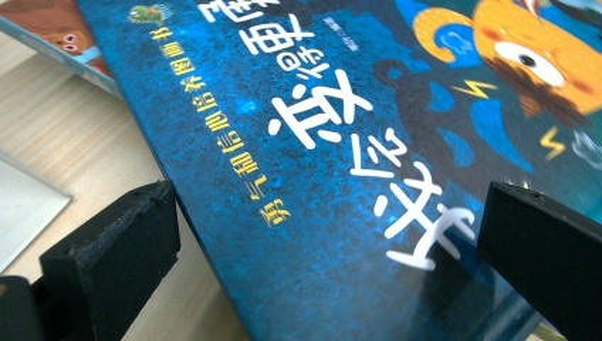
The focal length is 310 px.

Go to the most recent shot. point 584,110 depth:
5.5 inches
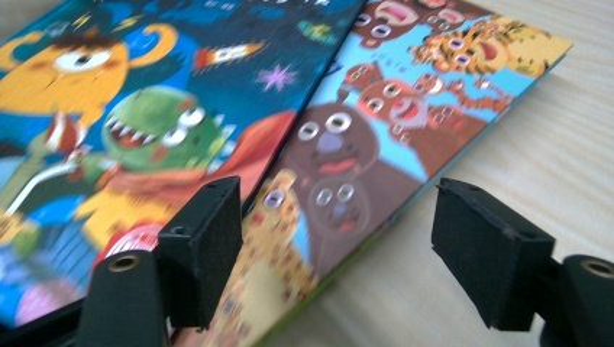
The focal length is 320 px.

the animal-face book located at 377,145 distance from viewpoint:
6.0 inches
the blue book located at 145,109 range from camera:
6.6 inches
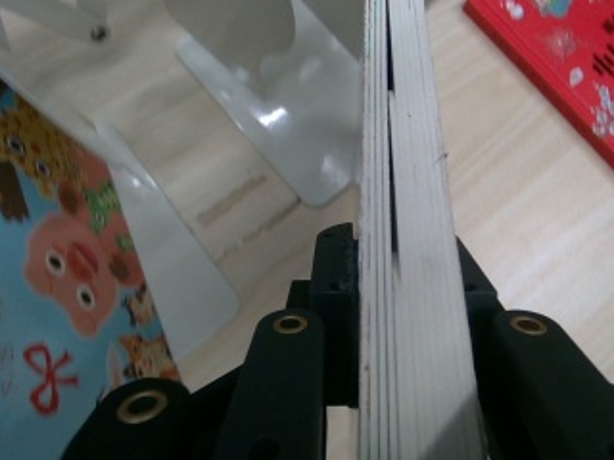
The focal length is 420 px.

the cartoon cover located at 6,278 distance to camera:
5.7 inches
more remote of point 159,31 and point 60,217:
point 159,31
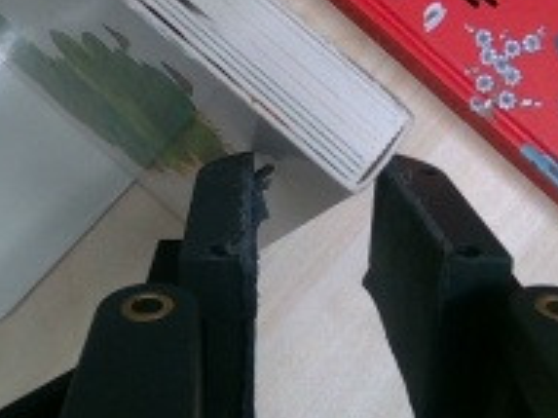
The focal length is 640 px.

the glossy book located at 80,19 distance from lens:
5.0 inches
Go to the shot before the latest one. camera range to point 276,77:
10.1 inches
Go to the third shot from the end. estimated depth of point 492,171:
6.8 inches
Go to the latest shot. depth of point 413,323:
3.4 inches
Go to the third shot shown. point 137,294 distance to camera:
8.5 inches
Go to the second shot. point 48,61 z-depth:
7.7 inches
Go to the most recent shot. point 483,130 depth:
9.2 inches
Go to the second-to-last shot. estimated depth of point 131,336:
7.8 inches
